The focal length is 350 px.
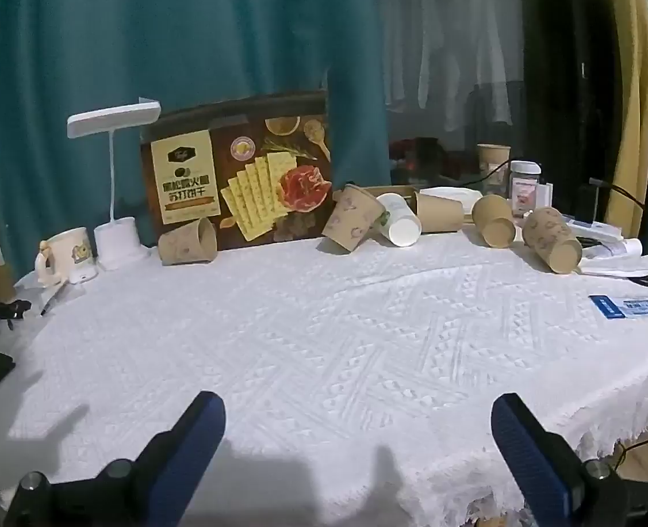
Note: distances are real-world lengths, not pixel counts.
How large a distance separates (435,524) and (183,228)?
21.33 inches

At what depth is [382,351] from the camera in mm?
308

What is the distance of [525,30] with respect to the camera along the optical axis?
98.9 centimetres

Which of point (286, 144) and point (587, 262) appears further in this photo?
point (286, 144)

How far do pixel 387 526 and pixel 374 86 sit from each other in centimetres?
68.0

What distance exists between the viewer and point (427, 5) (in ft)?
3.356

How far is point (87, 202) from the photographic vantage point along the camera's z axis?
0.645 meters

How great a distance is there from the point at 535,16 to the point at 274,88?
42.70 inches

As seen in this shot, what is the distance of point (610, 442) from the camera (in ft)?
0.747

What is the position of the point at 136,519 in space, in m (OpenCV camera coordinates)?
(-0.042, 0.052, 0.052)

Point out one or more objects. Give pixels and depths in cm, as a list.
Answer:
- white-clothed table (328, 325): 36.0 cm
- mug (69, 253): 55.6 cm
- cracker box (236, 175): 58.1 cm
- blue card (633, 308): 30.0 cm
- white desk lamp (115, 233): 60.9 cm

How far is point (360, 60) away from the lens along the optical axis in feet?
1.943

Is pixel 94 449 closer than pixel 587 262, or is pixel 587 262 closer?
pixel 94 449

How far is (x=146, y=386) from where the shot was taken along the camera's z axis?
283mm

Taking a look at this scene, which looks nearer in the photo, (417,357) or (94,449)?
(94,449)

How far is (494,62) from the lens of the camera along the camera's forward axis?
1178 mm

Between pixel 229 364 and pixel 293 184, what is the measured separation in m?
0.370

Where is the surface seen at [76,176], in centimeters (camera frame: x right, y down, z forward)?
(-54.7, -20.2, 62.0)
